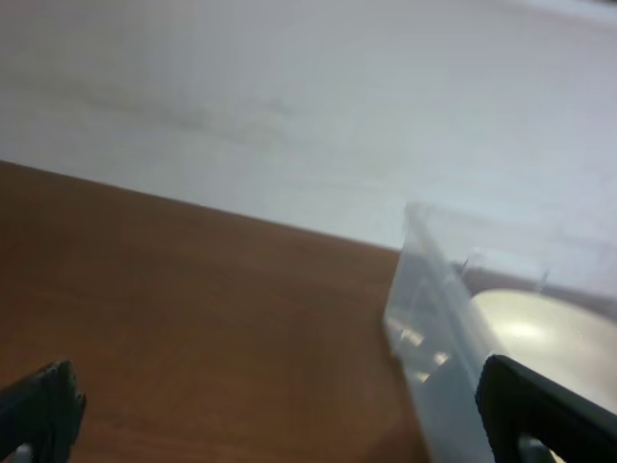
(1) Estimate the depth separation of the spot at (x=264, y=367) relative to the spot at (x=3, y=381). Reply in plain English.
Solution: 8.2 cm, approximately.
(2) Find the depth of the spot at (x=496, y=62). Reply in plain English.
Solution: It's roughly 54.8 cm from the lens.
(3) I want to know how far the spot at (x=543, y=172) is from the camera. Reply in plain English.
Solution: Its depth is about 61.3 cm.
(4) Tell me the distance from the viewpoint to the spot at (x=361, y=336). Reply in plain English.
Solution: 45.3 cm, roughly.
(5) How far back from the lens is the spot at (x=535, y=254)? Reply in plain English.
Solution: Maybe 47.5 cm.
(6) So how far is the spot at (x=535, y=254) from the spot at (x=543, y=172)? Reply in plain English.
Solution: The distance is about 19.4 cm.
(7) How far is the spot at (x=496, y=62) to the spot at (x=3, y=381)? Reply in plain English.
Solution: Around 62.5 cm.
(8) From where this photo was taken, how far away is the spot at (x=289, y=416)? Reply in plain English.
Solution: The camera is 33.5 cm from the spot at (x=289, y=416).
